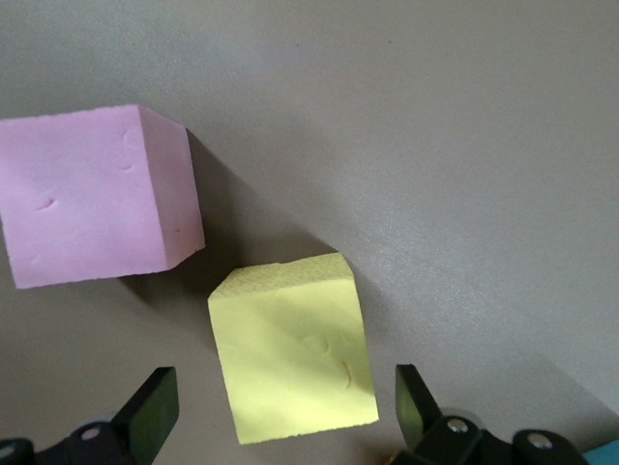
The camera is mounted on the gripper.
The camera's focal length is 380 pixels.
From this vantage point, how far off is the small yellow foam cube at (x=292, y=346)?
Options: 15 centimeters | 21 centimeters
15 centimeters
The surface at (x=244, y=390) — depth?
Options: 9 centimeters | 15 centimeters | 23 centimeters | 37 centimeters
15 centimeters
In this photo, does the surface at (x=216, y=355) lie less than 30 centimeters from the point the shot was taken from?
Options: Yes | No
Yes
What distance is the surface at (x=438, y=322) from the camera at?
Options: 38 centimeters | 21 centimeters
21 centimeters
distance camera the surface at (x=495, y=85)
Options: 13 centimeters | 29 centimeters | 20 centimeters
20 centimeters
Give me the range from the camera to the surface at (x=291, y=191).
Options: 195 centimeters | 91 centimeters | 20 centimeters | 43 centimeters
20 centimeters
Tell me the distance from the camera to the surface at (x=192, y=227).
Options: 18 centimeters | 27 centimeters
18 centimeters
